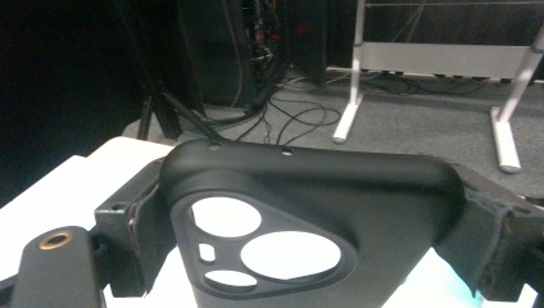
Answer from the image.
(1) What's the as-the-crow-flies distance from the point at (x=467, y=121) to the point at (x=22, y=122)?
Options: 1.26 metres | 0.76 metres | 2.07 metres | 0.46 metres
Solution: 2.07 metres
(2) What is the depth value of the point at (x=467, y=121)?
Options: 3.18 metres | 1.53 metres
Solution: 1.53 metres
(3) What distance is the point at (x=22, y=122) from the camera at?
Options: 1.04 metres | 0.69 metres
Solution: 1.04 metres
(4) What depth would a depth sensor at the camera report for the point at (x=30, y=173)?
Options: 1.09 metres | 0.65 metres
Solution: 1.09 metres
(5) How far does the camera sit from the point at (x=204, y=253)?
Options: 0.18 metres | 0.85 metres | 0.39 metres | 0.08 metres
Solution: 0.08 metres
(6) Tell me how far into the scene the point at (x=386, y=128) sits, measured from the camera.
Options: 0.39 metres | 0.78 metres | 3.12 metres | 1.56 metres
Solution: 1.56 metres
